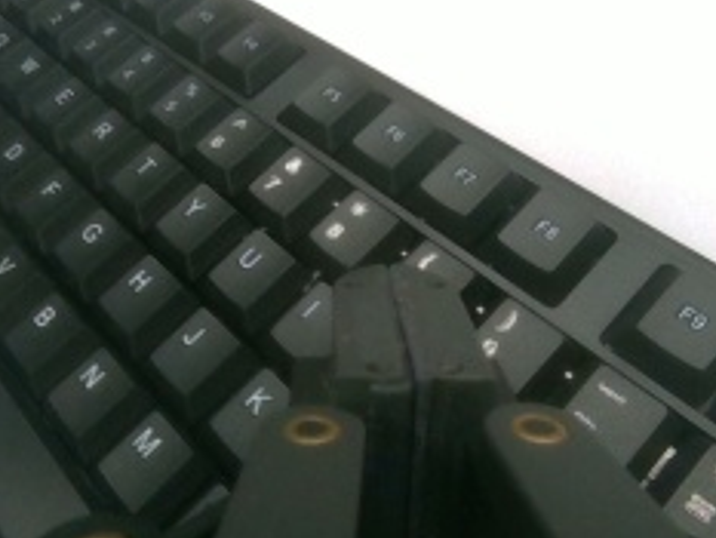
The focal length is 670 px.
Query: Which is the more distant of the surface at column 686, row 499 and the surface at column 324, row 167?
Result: The surface at column 324, row 167.
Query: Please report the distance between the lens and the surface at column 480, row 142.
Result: 138 mm.
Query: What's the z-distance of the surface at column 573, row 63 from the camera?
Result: 174 mm.
